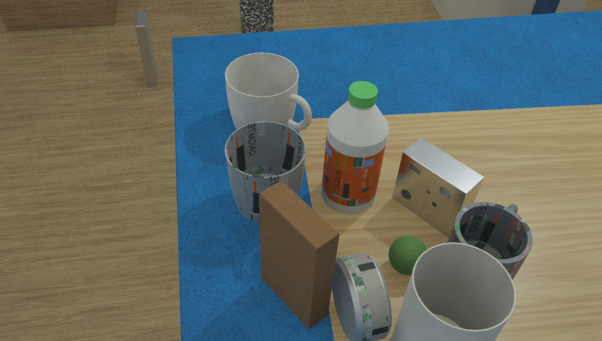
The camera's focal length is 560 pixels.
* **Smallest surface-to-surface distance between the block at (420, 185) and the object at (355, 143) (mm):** 21
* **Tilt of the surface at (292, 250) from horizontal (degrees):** 90
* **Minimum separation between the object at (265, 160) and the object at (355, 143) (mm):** 24
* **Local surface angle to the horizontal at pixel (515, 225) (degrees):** 90
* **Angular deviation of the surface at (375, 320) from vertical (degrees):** 30
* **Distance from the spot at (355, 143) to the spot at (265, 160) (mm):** 144
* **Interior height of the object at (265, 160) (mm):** 81
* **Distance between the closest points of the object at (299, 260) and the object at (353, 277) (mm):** 8
